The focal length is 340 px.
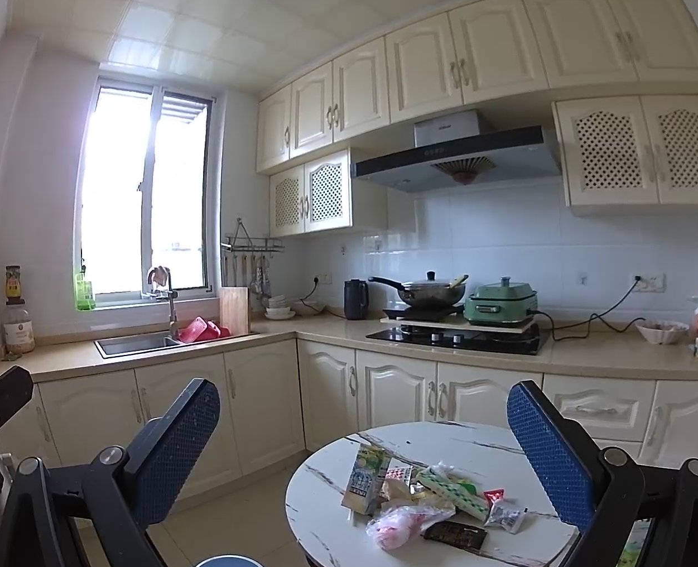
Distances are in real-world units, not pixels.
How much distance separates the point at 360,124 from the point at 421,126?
1.087 feet

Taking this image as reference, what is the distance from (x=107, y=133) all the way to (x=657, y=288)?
2.946 metres

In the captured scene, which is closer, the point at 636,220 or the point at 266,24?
the point at 636,220

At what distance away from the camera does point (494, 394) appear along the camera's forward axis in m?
1.075

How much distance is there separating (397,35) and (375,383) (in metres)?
1.643

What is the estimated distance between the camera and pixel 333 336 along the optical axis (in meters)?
1.601

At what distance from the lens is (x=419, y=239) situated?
1.875 m

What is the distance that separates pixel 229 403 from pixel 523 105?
5.895 ft

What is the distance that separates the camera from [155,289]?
156.2cm

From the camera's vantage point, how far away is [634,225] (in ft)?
3.681

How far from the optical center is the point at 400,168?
1394 mm

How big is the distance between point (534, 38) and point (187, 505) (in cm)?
248.8

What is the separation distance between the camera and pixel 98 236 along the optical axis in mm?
1540

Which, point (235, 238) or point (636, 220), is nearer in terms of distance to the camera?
point (636, 220)

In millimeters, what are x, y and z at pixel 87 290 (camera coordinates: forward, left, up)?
(1417, 1358, -35)

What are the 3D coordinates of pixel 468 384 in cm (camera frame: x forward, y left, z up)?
(113.9, -42.1, -36.0)

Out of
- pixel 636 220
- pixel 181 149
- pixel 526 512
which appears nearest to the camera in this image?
pixel 526 512

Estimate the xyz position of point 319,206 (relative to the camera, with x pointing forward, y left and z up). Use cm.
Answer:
(197.1, 17.3, 44.8)

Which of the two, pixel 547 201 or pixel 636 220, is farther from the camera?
pixel 547 201

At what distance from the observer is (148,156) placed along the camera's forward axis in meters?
1.727

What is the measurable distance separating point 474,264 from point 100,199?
2.076 m

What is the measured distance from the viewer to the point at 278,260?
7.707 feet

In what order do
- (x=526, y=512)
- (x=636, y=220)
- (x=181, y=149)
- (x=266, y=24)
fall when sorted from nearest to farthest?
(x=526, y=512) → (x=636, y=220) → (x=266, y=24) → (x=181, y=149)
